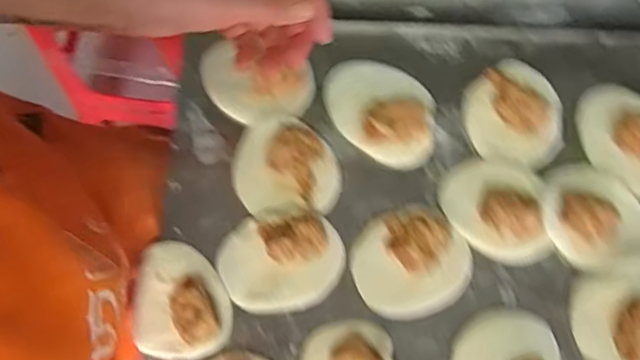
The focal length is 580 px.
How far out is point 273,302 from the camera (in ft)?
1.55

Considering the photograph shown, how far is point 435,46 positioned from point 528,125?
11.5 centimetres

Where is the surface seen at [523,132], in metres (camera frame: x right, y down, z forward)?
(0.179, -0.042, 0.505)

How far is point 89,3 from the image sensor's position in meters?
0.34

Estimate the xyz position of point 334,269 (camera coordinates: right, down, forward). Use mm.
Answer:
(12, 73, 475)

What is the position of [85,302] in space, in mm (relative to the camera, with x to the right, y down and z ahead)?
(-147, 77, 361)

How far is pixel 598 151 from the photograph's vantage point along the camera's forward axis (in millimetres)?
502

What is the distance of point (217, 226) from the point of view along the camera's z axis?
0.49 metres

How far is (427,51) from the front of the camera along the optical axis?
0.54 meters

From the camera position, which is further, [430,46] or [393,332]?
[430,46]

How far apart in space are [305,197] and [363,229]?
2.20 inches

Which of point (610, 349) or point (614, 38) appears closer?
point (610, 349)

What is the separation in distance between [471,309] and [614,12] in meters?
0.30

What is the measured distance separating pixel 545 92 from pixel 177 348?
14.88 inches

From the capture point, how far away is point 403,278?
1.554ft

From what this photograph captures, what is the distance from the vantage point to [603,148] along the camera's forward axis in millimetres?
500

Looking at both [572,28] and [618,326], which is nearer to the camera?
[618,326]

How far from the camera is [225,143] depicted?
51.2 centimetres

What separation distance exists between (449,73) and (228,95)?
0.20 m

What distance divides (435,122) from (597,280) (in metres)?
0.19

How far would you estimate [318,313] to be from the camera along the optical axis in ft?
1.58
